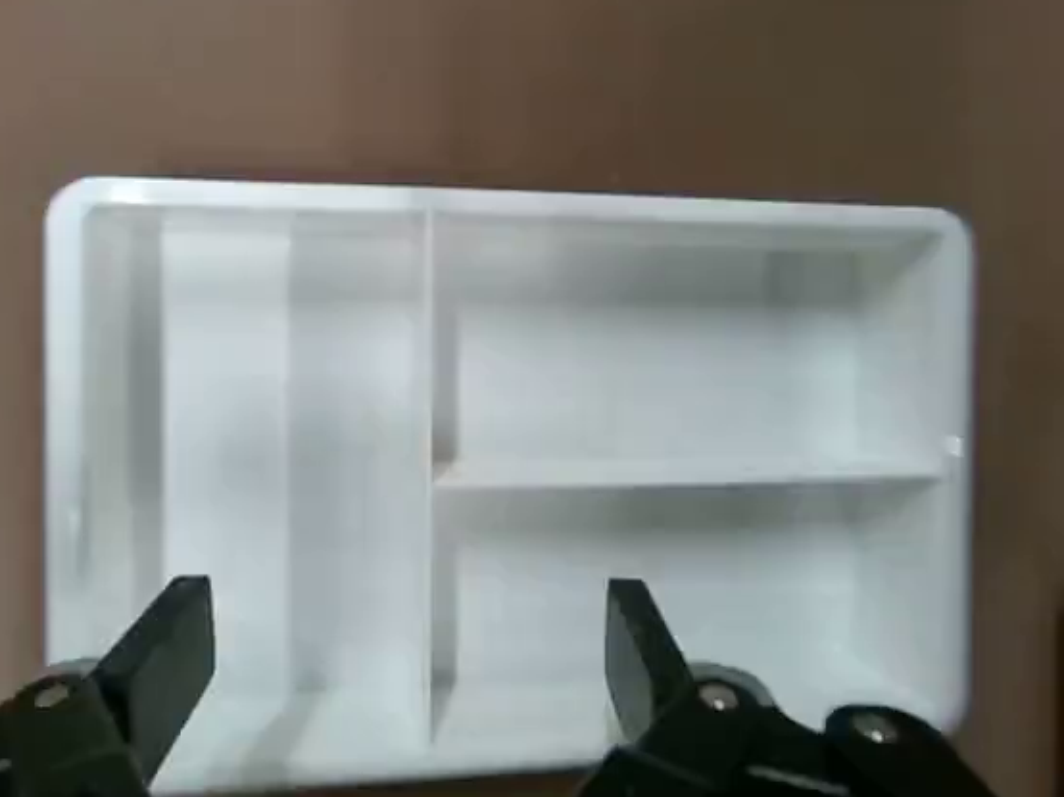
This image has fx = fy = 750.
[request] Can the hand, opened 8 cm, get around the white plastic compartment tray?
[reply] No.
[request] longest dimension the white plastic compartment tray
[reply] 23.7 cm.
